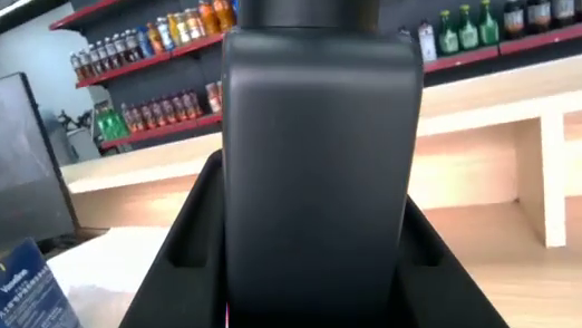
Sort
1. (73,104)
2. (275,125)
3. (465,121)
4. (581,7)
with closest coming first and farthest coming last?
(275,125), (465,121), (581,7), (73,104)

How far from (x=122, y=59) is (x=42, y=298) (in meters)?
2.05

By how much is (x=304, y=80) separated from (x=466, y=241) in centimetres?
48.2

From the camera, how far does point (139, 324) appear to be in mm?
65

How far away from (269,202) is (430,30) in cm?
169.2

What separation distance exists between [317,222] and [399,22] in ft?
5.81

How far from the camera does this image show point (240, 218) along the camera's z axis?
71mm

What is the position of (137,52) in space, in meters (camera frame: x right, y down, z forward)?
(-0.891, -0.645, 2.078)

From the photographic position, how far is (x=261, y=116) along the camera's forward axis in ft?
0.21

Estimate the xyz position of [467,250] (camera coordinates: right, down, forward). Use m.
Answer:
(0.217, 0.107, 0.462)

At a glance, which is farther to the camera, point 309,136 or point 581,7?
point 581,7

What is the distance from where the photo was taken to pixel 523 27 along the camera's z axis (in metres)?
1.47

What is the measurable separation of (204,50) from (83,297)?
1882 mm

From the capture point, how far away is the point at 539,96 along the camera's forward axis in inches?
15.24

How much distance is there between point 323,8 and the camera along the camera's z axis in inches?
2.63

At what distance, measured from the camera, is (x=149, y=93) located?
2.24m

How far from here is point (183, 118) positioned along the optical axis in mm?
2014

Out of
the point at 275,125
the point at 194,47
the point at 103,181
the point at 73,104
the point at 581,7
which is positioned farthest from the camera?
the point at 73,104

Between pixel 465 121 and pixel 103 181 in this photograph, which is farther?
pixel 103 181

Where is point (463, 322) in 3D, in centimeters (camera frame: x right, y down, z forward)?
(3.2, 3.0, 7.0)

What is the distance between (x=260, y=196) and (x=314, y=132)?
16mm

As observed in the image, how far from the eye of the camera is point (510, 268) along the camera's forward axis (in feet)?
1.37

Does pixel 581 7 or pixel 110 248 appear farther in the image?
pixel 581 7
